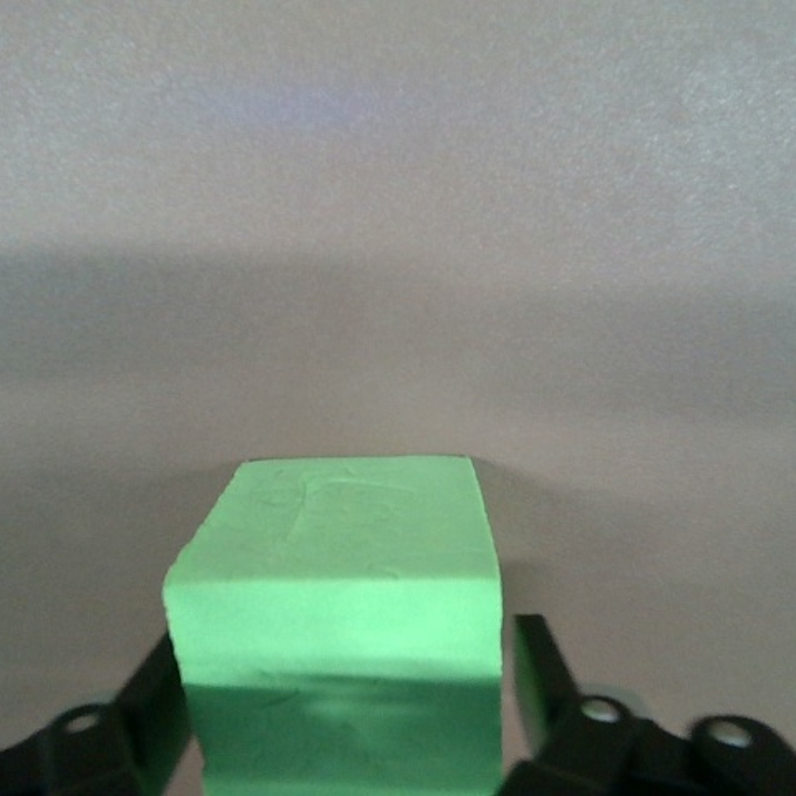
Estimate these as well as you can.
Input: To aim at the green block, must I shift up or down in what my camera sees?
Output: Up
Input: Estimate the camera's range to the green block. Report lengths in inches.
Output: Around 4.5 inches
